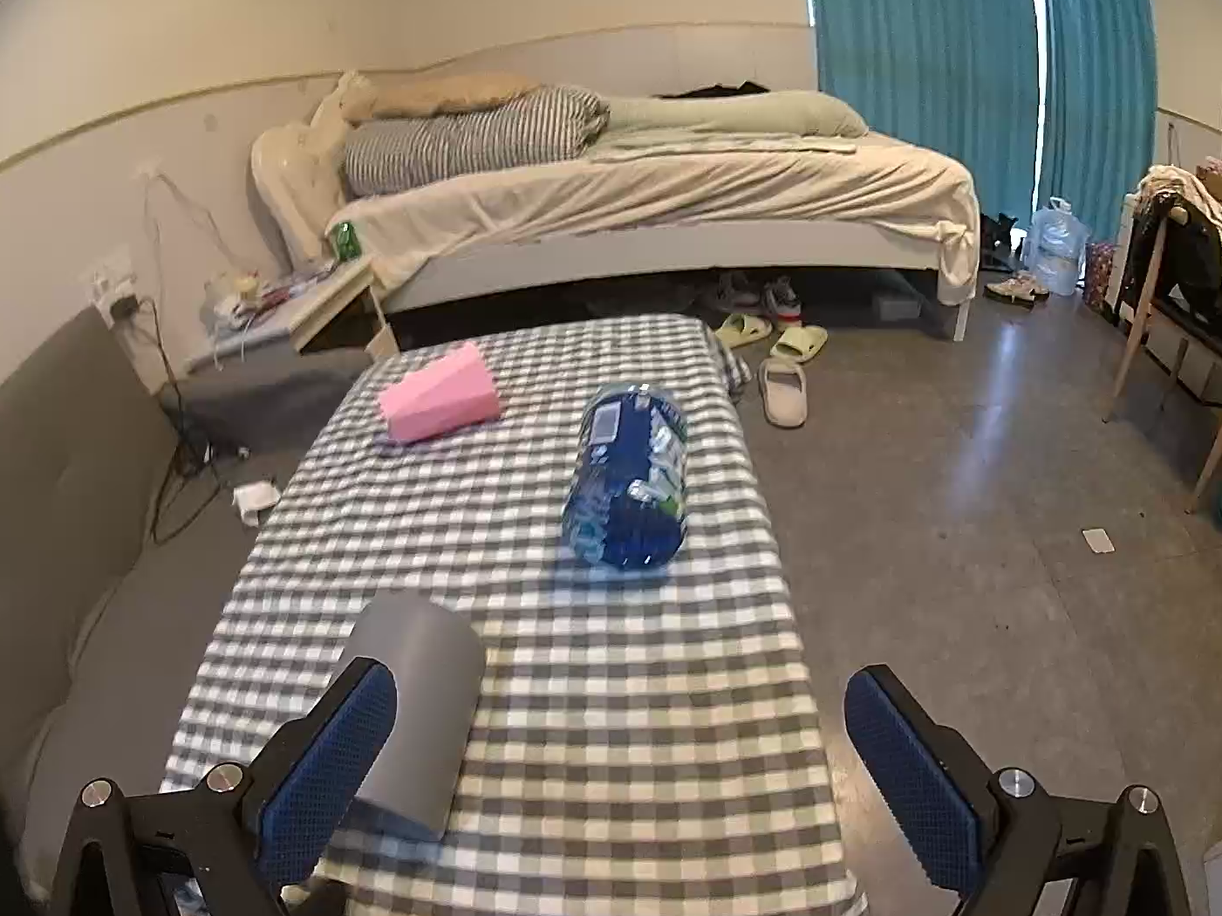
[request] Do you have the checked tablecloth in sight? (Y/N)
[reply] Y.
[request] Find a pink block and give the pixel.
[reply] (439, 407)
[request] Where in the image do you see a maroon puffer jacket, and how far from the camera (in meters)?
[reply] No maroon puffer jacket in this image.
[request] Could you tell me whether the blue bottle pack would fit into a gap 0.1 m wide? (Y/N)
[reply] Y.
